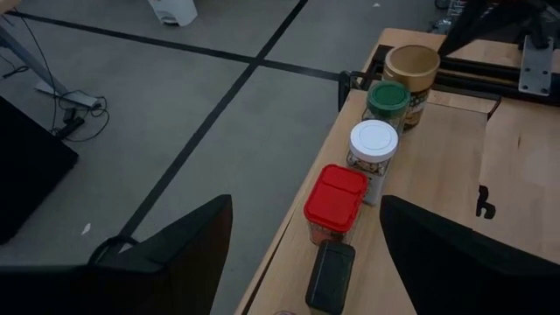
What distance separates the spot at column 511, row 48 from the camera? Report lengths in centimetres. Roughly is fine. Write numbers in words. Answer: Sixty-six centimetres
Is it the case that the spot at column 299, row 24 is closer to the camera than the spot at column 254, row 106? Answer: No
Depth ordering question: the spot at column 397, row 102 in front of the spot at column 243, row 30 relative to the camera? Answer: Yes
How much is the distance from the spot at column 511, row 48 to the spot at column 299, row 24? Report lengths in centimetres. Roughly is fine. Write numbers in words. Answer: One hundred eighty-one centimetres
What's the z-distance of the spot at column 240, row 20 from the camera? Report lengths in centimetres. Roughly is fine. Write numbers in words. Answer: Two hundred thirty-nine centimetres
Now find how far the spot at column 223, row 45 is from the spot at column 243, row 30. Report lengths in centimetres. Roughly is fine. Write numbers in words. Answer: Twenty-three centimetres
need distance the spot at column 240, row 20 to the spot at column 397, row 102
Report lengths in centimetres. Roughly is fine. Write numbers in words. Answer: Two hundred forty-three centimetres
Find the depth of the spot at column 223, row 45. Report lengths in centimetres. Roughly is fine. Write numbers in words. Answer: Two hundred twenty-two centimetres
